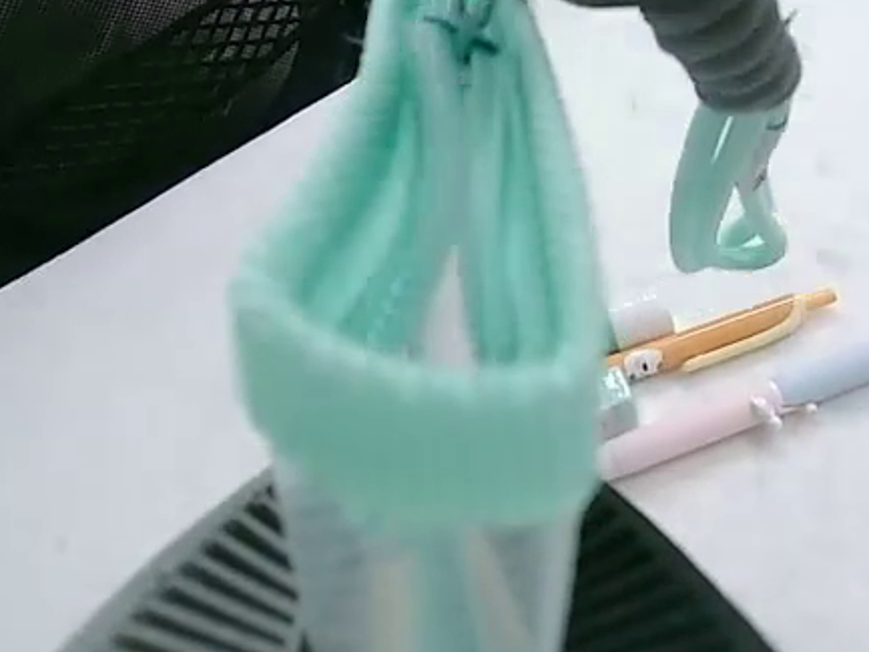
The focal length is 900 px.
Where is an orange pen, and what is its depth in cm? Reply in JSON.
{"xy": [711, 344], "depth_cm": 31.7}
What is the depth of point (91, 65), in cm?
70.0
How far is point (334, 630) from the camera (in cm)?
11.7
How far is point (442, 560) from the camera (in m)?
0.11
